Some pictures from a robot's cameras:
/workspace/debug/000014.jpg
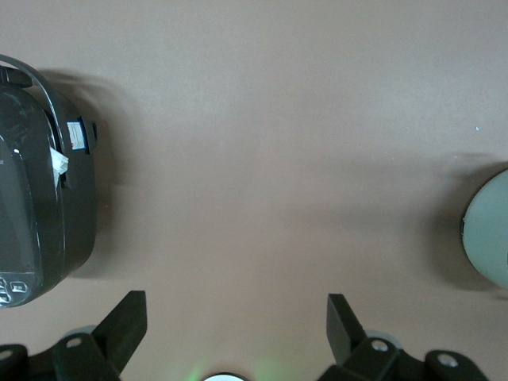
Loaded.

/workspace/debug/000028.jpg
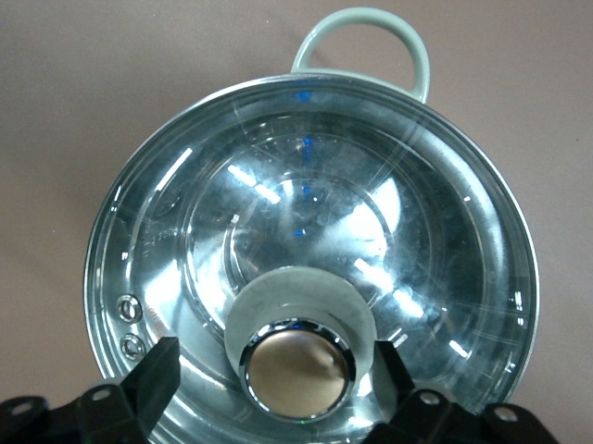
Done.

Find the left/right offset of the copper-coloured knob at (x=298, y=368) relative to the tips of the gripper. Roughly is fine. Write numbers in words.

One centimetre to the right

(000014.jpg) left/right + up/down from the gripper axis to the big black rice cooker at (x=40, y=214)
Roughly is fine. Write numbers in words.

Thirty-one centimetres to the left / one centimetre up

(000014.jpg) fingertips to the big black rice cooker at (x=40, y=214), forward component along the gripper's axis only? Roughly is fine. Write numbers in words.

Twenty-nine centimetres

